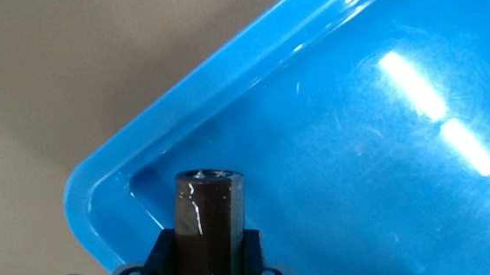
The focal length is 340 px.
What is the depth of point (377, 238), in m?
0.188
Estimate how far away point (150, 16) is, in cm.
16.2
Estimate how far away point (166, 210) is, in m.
0.196
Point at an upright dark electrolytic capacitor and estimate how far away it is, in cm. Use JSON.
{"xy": [208, 246], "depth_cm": 13.5}
